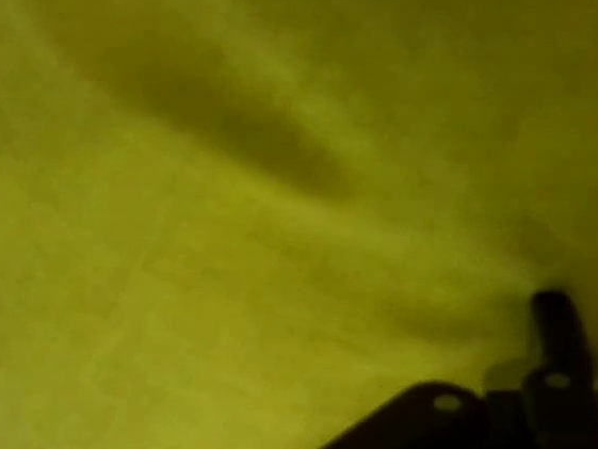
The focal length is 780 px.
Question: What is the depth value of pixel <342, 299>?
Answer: Somewhere near 16.8 centimetres.

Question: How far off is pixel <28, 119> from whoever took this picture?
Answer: It's about 19.2 centimetres away.

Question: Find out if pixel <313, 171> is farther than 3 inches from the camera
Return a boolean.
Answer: True

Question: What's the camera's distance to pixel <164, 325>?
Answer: About 18.5 centimetres from the camera.

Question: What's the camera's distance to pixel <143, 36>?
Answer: Maybe 17.2 centimetres.

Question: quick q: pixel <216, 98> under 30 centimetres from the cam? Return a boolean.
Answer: True

